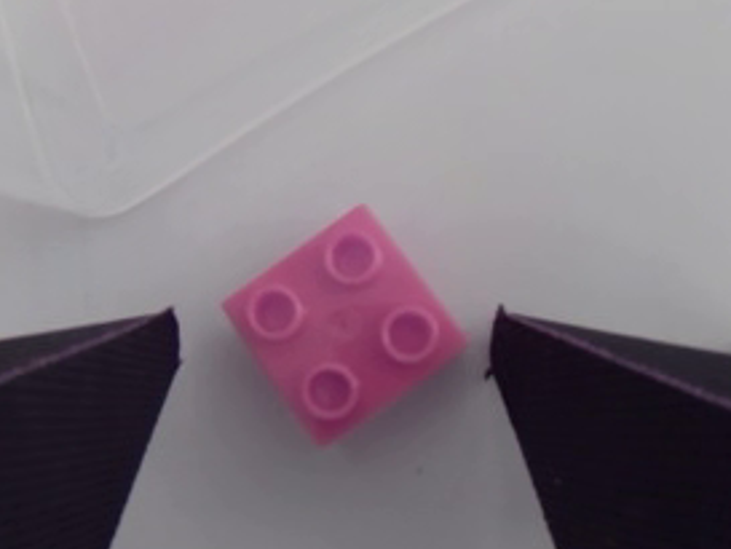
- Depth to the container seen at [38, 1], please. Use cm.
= 13.8
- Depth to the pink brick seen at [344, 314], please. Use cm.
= 10.1
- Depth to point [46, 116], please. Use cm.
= 13.2
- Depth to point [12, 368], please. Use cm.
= 5.9
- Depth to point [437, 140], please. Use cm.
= 12.6
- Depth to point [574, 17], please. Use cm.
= 12.8
